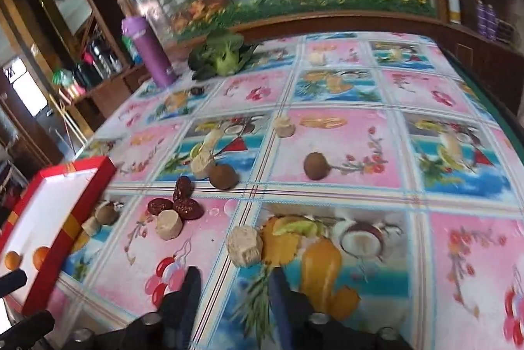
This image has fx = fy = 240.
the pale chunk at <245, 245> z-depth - 16 centimeters.
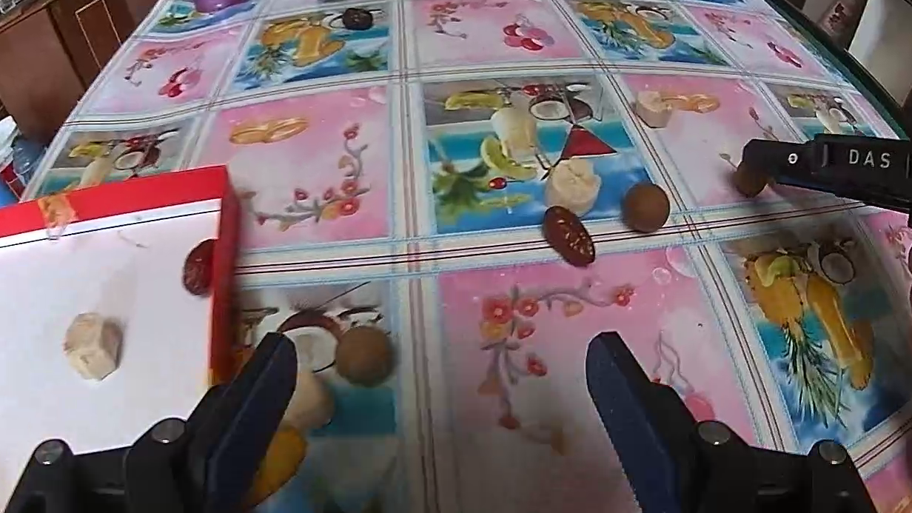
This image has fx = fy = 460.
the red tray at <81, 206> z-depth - 20 centimeters.
